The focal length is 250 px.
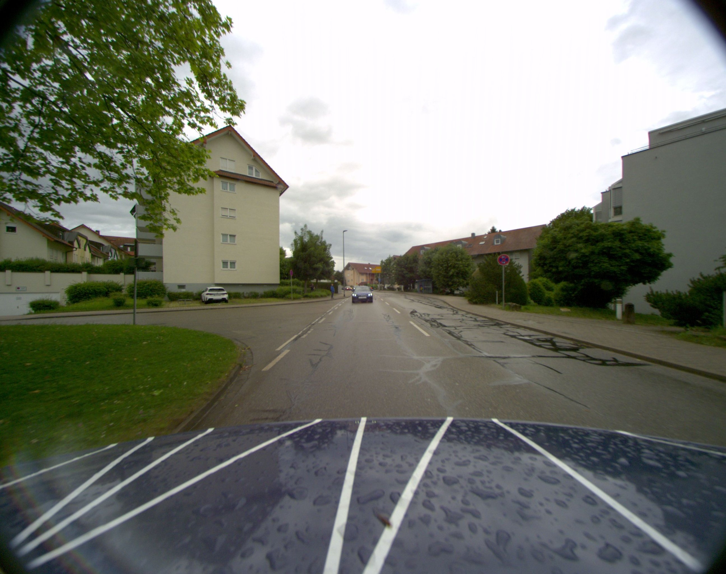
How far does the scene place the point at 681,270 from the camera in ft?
55.1

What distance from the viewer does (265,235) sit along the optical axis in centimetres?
2926

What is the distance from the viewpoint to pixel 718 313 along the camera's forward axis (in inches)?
260

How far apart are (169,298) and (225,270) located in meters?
5.47

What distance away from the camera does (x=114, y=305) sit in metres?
17.6

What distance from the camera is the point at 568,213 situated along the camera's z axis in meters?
40.5

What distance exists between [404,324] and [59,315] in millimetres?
20351

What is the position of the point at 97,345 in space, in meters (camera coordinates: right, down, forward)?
(-5.57, 1.17, 5.32)

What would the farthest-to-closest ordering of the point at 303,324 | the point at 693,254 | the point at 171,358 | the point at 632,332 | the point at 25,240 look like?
1. the point at 25,240
2. the point at 693,254
3. the point at 303,324
4. the point at 632,332
5. the point at 171,358

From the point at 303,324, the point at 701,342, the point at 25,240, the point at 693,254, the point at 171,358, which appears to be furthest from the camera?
the point at 25,240

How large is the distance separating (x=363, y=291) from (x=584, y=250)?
55.9 ft

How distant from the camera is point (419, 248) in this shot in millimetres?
67253

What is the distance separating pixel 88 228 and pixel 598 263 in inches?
3623

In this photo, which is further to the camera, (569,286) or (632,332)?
(569,286)

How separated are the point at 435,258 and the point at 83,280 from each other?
1547 inches

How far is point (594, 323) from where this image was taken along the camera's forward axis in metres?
9.66

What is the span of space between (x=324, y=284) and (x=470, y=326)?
133ft

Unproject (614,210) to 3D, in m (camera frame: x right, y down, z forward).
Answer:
(21.60, -6.84, 22.03)

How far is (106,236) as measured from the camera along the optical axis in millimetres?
72081

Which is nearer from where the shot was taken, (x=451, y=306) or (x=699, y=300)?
(x=699, y=300)

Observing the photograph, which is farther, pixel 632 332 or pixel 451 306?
pixel 451 306

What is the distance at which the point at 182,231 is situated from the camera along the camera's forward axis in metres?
25.3

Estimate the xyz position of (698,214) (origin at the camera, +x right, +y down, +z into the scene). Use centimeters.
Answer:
(2127, -478, 1626)
